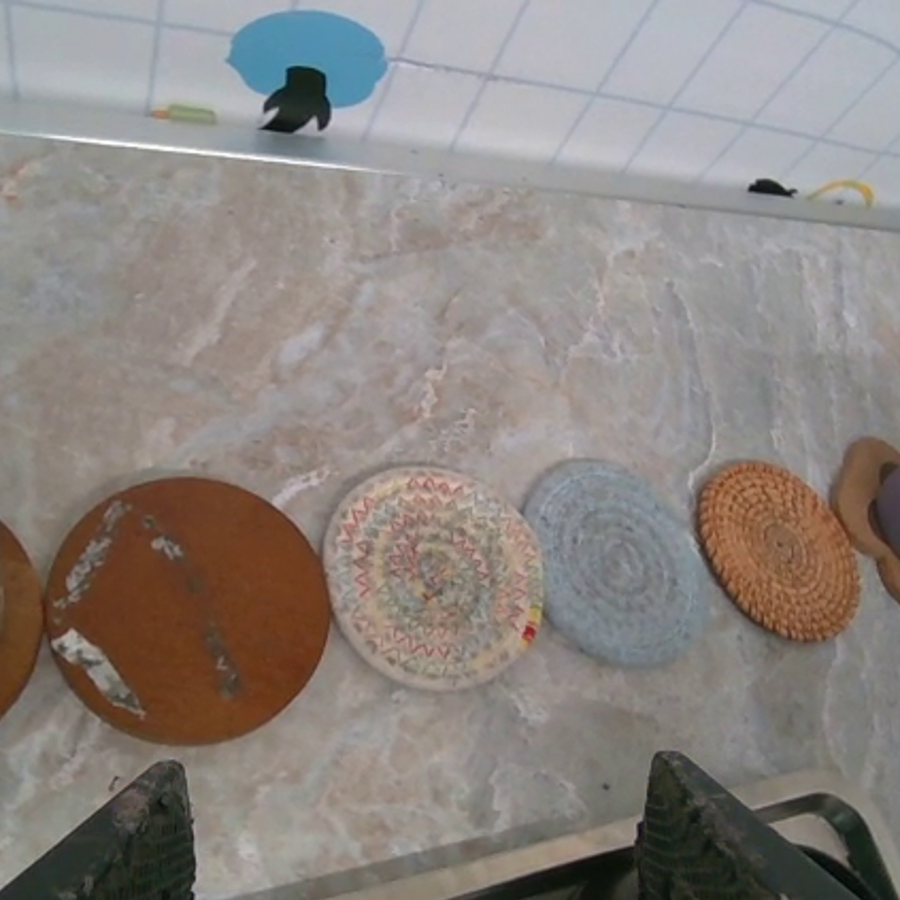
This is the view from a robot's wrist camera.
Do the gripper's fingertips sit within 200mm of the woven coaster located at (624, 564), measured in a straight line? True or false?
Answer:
False.
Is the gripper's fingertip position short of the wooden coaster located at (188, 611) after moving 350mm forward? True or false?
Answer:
False.
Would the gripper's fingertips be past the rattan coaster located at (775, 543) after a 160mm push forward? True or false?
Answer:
False.
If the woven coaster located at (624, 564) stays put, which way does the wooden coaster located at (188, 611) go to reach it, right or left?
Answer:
Right.
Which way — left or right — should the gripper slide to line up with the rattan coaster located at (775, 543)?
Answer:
Right.
